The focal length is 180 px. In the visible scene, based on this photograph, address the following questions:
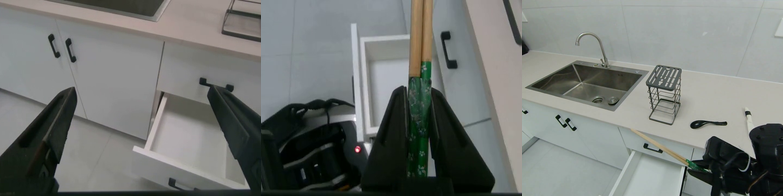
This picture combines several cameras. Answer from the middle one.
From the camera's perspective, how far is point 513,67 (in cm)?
28.6

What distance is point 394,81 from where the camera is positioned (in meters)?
0.688

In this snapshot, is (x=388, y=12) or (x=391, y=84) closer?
(x=391, y=84)

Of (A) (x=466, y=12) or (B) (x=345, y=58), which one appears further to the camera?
(B) (x=345, y=58)

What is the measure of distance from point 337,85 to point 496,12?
93.5 cm

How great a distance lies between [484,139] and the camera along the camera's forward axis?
11.23 inches

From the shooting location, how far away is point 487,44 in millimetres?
294

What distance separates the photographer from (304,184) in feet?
2.397

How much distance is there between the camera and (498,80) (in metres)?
0.277

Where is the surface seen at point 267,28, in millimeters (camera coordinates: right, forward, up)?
(-817, 1221, 460)

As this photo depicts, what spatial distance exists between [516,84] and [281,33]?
1371 millimetres

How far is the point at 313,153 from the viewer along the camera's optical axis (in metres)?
0.801

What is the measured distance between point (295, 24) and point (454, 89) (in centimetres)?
122.4

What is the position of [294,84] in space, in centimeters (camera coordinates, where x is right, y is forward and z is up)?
(-58.5, 110.9, 8.1)

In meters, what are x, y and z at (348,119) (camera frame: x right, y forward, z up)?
(-0.194, 0.827, -0.098)

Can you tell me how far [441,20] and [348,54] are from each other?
80.0 cm

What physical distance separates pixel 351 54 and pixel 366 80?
622mm

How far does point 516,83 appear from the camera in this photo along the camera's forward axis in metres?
0.278

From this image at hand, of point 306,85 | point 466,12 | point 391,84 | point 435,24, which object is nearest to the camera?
point 466,12

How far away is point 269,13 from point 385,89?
112.1 cm

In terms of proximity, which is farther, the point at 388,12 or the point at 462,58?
the point at 388,12

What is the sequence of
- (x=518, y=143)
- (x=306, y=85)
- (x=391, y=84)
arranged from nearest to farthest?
(x=518, y=143) < (x=391, y=84) < (x=306, y=85)

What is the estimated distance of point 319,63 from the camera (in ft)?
3.718
